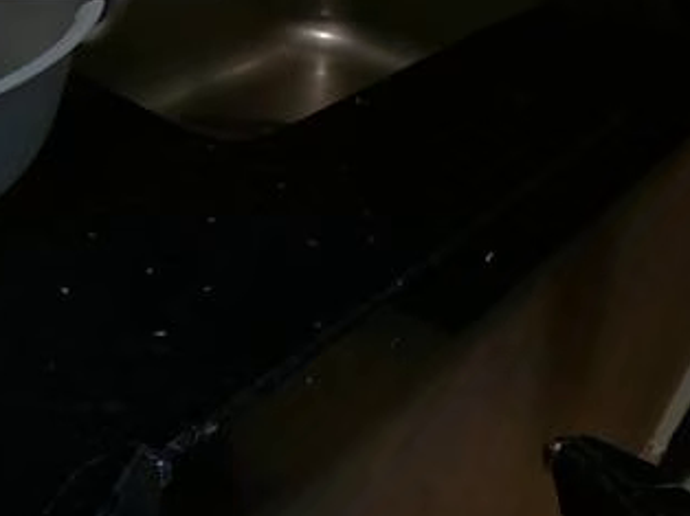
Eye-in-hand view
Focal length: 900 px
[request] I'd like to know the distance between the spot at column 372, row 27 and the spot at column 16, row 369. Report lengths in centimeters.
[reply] 60.3 cm
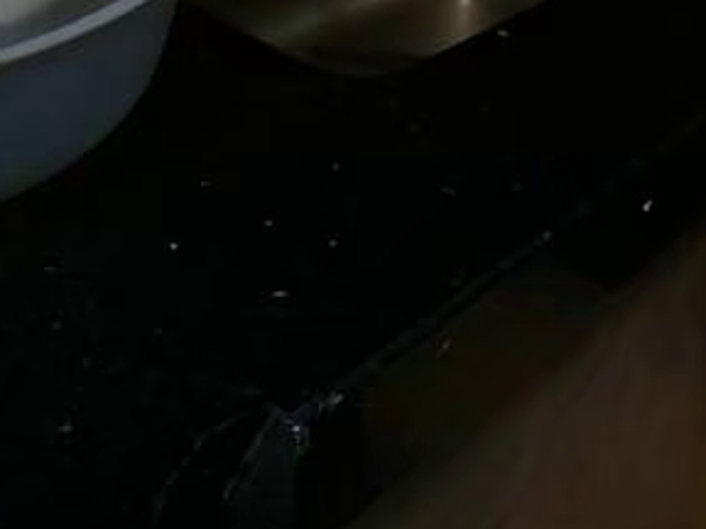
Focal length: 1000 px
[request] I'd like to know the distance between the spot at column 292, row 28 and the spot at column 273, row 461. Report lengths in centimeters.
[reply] 58.2 cm
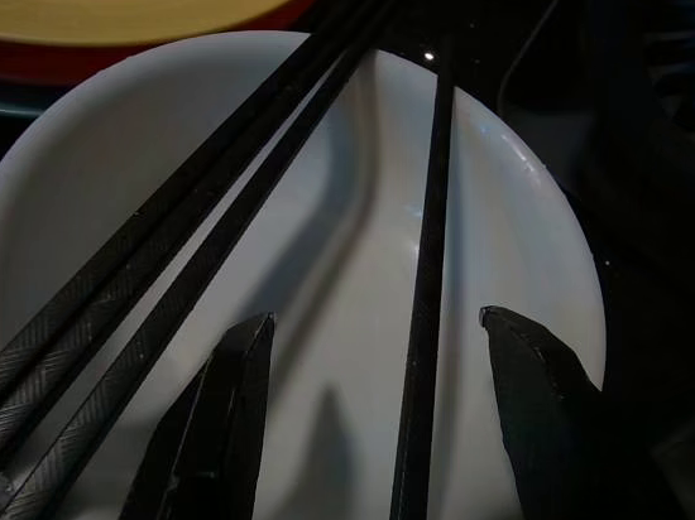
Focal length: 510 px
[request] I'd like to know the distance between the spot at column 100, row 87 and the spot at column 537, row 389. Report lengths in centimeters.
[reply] 12.1 cm
